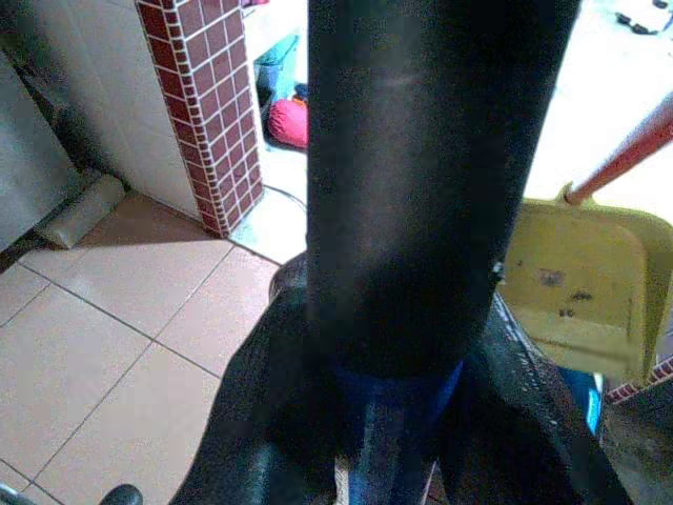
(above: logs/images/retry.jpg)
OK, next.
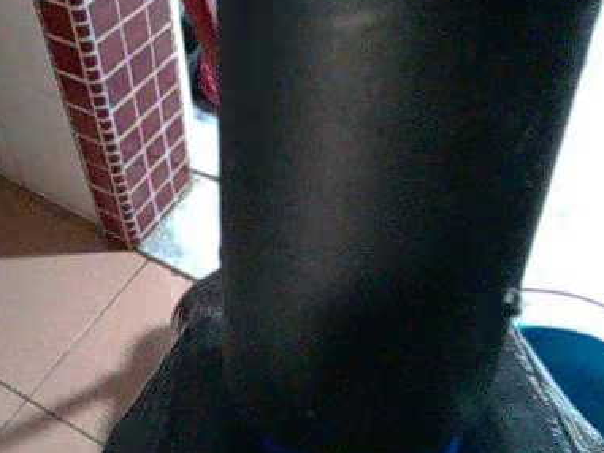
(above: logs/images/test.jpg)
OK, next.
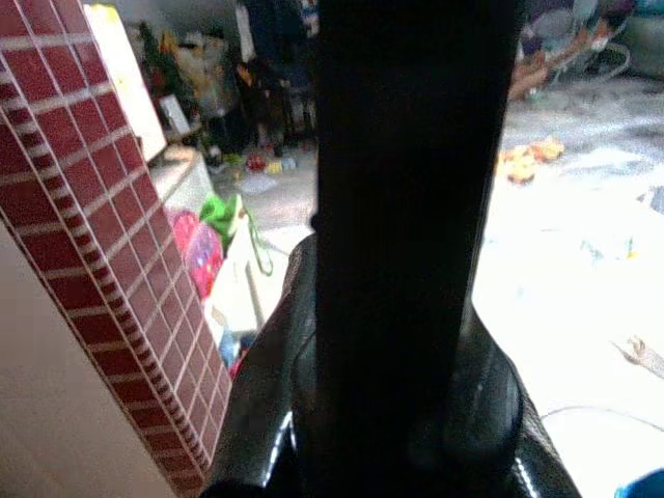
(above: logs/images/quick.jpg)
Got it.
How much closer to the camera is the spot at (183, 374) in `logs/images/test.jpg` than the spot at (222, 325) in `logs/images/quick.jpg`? 79.6 centimeters
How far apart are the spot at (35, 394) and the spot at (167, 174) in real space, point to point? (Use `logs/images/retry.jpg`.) 50.0 centimeters
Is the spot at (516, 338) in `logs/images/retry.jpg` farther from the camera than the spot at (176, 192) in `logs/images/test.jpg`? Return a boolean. False
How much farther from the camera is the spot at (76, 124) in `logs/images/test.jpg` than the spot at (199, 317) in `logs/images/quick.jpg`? 19.4 centimeters
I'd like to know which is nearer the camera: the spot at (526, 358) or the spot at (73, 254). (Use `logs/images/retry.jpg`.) The spot at (526, 358)
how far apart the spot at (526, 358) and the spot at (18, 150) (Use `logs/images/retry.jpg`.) 103.1 centimeters
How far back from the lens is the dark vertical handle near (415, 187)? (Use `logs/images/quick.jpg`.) 5.0 centimeters
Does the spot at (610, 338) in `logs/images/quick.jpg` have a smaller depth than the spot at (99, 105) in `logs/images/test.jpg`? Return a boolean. False
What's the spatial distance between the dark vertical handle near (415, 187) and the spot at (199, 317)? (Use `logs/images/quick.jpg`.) 65.8 centimeters
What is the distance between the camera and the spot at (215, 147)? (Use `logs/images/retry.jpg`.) 82.8 centimeters
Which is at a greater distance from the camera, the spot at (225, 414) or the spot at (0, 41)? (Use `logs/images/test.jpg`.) The spot at (0, 41)
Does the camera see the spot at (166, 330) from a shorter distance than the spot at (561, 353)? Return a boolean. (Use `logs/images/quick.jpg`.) True
